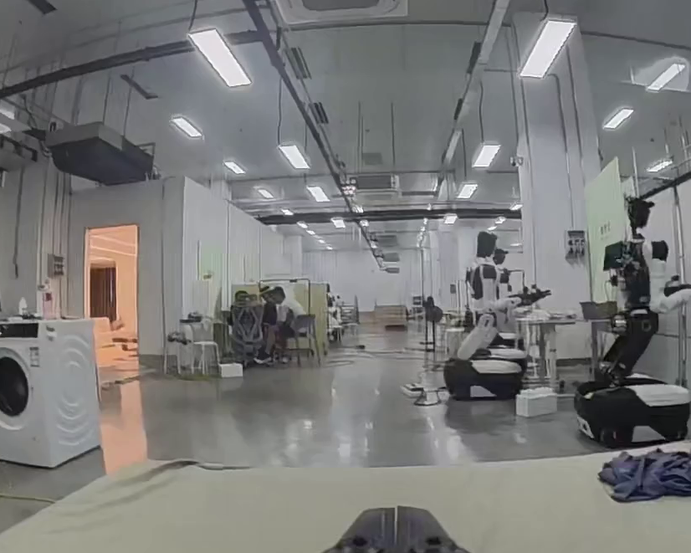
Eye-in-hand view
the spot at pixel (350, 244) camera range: 8.15 meters
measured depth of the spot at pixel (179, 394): 4.95 meters
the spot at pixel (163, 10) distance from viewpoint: 5.67 meters
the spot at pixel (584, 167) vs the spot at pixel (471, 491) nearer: the spot at pixel (471, 491)
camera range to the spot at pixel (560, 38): 3.91 meters
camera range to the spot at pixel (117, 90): 7.08 meters
